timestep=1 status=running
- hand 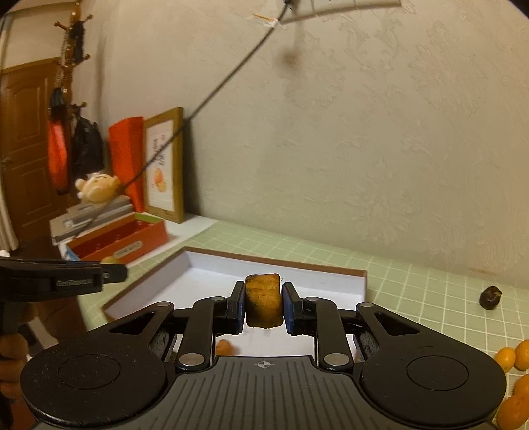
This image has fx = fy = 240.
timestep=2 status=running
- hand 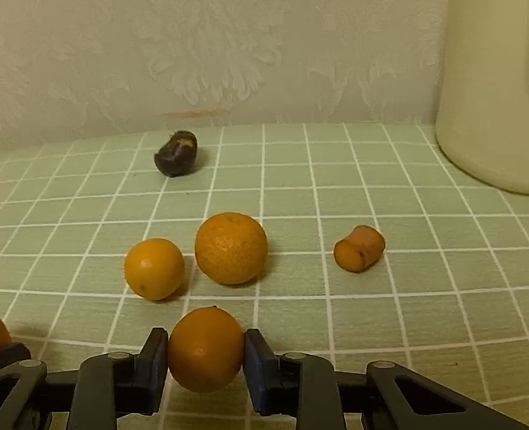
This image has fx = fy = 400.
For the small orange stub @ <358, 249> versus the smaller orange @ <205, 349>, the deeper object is the small orange stub.
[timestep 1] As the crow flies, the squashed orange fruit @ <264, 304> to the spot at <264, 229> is 50.7 cm.
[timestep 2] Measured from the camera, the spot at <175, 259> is 20.5 cm away.
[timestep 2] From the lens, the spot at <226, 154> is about 34.0 cm away.
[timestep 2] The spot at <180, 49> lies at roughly 36.0 cm from the camera.
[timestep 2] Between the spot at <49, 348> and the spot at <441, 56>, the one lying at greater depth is the spot at <441, 56>.
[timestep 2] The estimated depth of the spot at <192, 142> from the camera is 30.8 cm.
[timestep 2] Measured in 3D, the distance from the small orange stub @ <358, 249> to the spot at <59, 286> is 18.0 cm.
